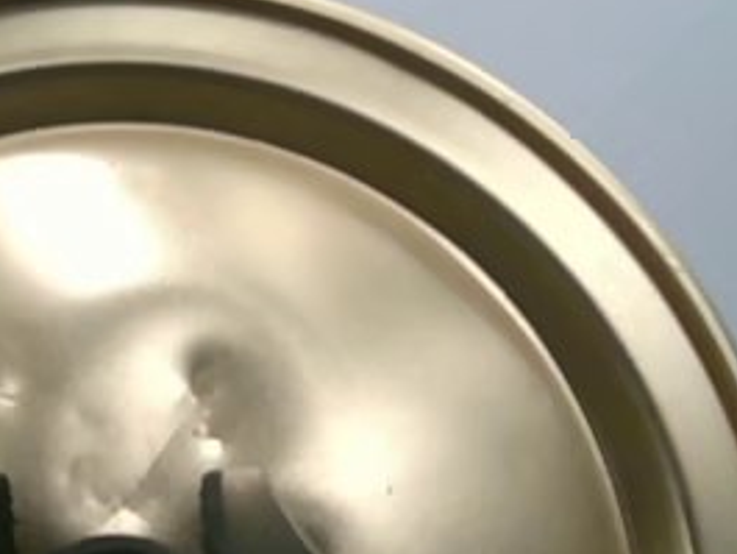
How far off is the surface at (346, 146) from whoever took this picture? Tell me briefly. That's 0.159m.
I'd like the distance from the camera to the surface at (187, 29). Tell me briefly. I'd say 0.153m.
Which is closer: the surface at (499, 207), the surface at (641, 98)? Tell me briefly. The nearer one is the surface at (499, 207).
Compute the depth of the surface at (187, 224) in camera coordinates. Tell me briefly. The camera is 0.155m from the surface at (187, 224).
Quick one: how much further out is the surface at (710, 176) than the surface at (90, 235)? Tell me briefly. The gap is 0.293m.
Any idea how far the surface at (346, 146) is from the surface at (499, 207)? Tell me briefly. Roughly 0.024m.
